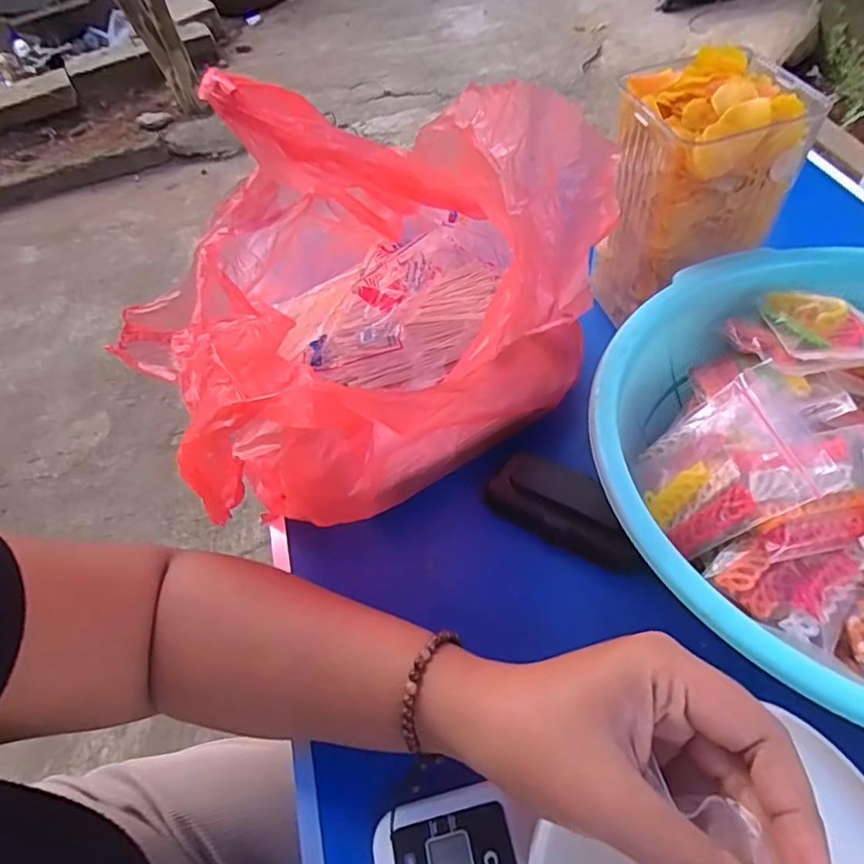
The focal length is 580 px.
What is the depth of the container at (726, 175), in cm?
43.1
